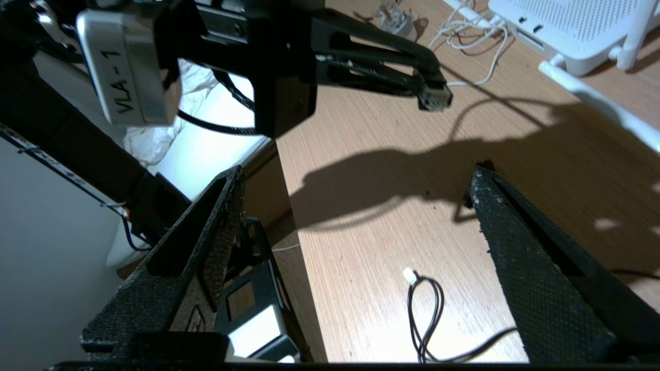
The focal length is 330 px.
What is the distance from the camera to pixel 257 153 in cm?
140.1

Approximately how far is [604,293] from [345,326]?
0.39 m

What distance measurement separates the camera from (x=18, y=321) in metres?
1.22

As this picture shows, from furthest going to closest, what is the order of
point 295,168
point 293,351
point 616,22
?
point 295,168 > point 293,351 > point 616,22

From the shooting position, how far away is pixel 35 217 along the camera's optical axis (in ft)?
4.55

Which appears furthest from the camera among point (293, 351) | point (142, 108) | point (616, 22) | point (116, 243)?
point (116, 243)

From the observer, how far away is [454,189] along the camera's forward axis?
0.42m

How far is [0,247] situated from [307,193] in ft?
4.64

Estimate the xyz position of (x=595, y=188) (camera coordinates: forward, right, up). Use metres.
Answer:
(0.326, 0.261, -0.002)

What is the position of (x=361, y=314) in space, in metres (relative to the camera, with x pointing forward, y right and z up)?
(0.423, 0.038, -0.163)

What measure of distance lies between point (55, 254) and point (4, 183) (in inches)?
13.48

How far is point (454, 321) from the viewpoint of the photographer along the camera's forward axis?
0.35 metres

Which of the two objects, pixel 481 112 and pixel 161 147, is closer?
pixel 481 112

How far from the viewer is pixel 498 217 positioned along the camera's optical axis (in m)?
0.10

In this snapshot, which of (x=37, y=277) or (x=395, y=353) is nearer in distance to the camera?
(x=395, y=353)

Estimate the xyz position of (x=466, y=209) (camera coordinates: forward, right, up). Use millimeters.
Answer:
(398, 161, -27)

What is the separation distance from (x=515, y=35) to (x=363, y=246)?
0.37 metres

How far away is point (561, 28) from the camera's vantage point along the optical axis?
1.312 ft

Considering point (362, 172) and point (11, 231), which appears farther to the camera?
point (11, 231)

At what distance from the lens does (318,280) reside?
0.49 metres

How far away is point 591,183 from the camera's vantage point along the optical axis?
1.083 feet

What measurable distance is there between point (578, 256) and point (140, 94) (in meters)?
0.16

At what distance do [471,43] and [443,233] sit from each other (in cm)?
31.3
